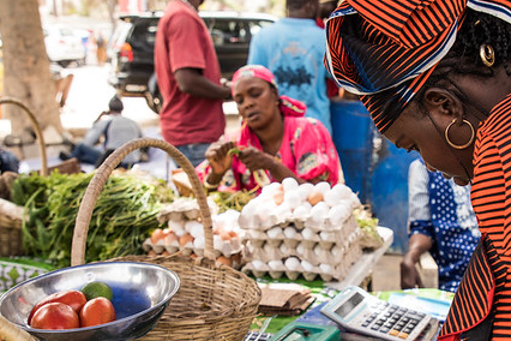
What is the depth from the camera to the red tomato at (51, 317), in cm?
123.3
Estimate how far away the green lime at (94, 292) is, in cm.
143.1
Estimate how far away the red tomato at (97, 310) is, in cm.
127.1
